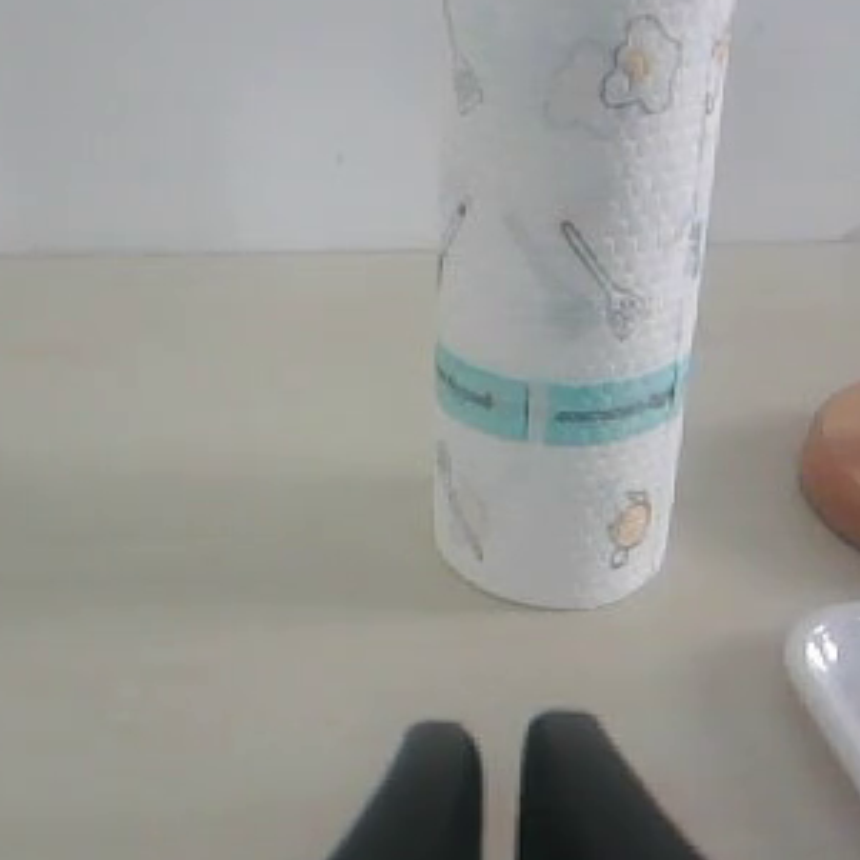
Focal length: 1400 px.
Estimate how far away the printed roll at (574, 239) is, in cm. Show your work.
Real size ≈ 7.6 cm
Opposite edges: (442, 223), (703, 255)
Size in the image = √((703 − 442)² + (255 − 223)²) = 263 px
Distance from the camera = focal length × real size ÷ size in the image = 1400 × 7.6 ÷ 263 = 40.5 cm
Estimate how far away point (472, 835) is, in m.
0.10
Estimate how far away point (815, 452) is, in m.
0.51
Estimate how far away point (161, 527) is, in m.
0.47
